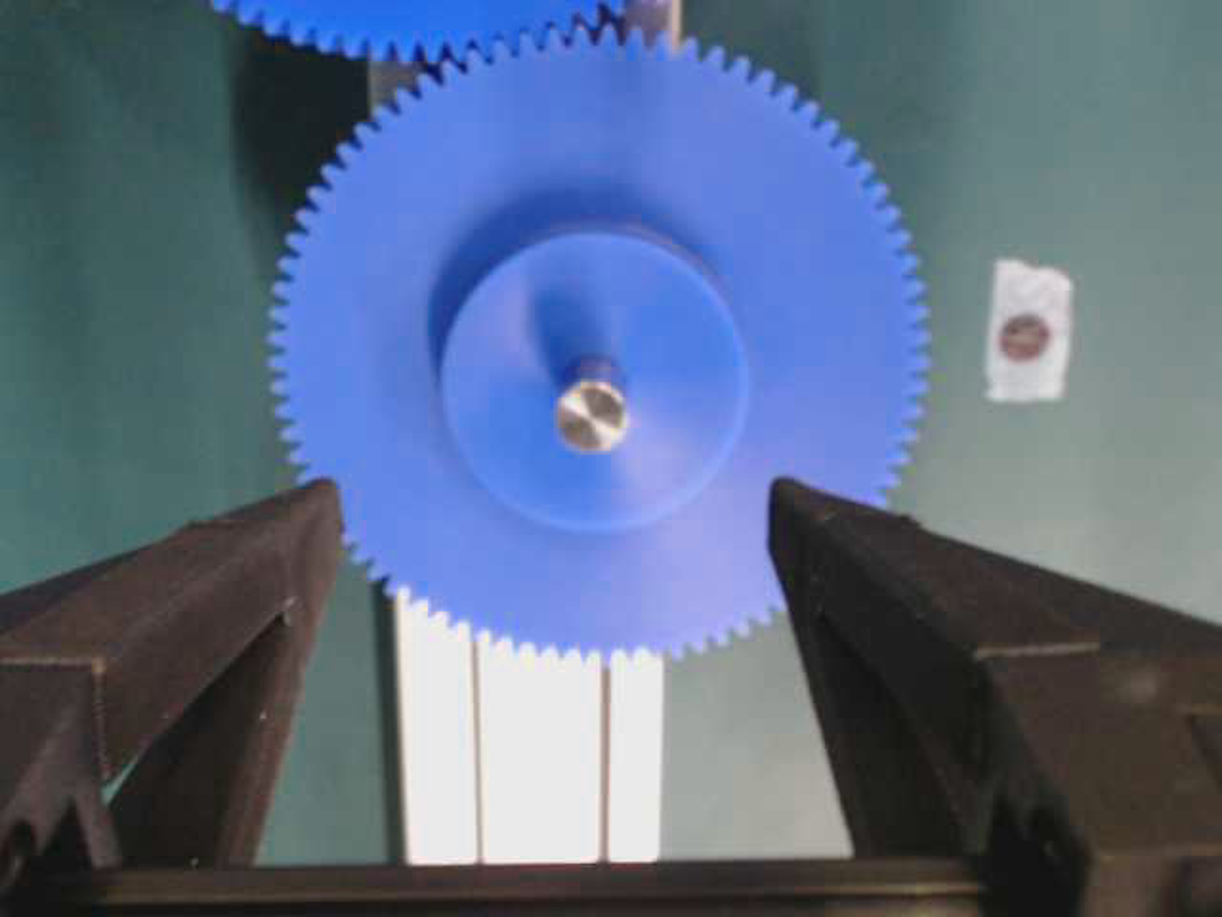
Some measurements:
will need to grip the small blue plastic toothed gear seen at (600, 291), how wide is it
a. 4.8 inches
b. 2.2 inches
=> a.
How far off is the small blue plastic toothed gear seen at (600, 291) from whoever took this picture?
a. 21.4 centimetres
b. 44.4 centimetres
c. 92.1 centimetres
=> a.
